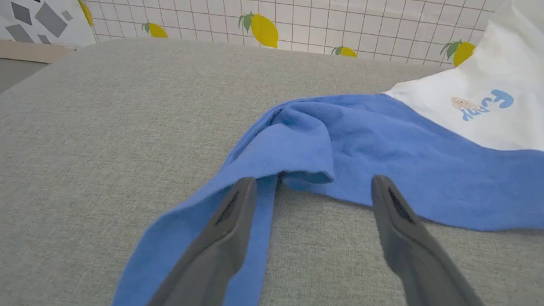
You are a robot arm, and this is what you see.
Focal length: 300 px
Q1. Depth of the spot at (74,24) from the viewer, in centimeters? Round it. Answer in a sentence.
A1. The distance between the lens and the spot at (74,24) is 98 cm.

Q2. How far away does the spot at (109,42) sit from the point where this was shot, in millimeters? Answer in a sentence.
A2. In this image, the depth of the spot at (109,42) is roughly 413 mm.

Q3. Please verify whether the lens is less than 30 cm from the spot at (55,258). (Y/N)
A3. Y.

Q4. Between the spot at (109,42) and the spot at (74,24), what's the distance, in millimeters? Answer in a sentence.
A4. The straight-line distance between the spot at (109,42) and the spot at (74,24) is 746 mm.

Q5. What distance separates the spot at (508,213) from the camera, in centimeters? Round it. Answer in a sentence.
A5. The spot at (508,213) is at a depth of 17 cm.

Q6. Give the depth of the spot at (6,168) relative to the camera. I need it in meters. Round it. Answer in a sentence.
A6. Measured from the camera, the spot at (6,168) is 0.22 m away.

